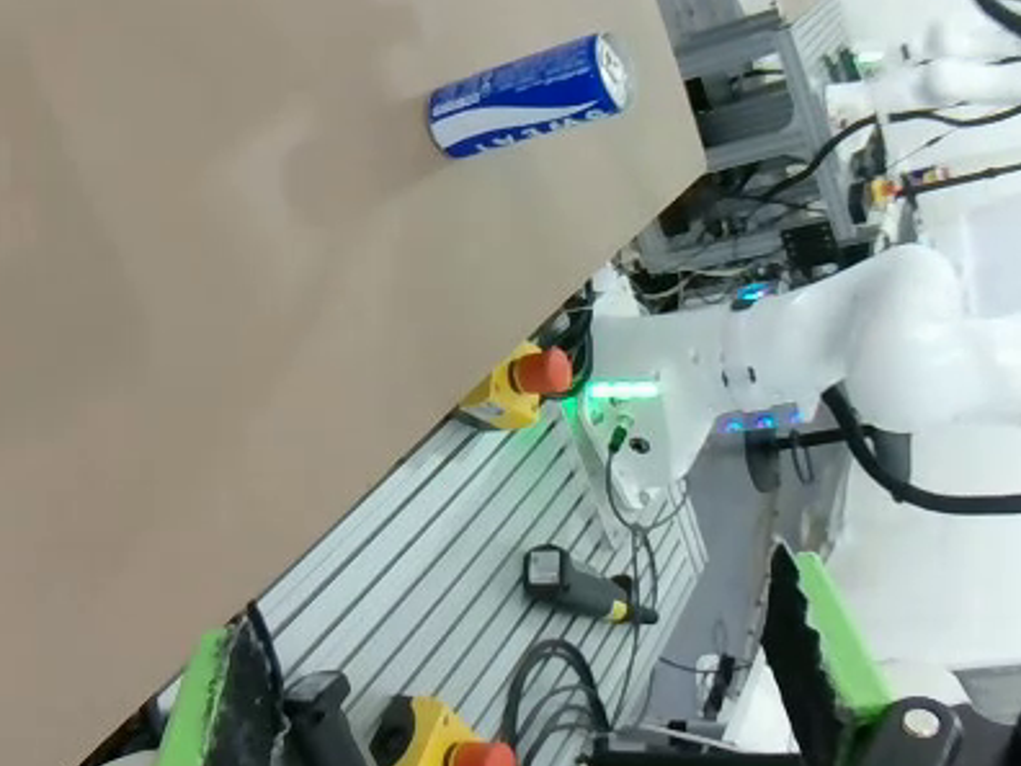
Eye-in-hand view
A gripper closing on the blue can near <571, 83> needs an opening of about 5.0 cm.
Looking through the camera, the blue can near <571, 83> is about 54.9 cm away.
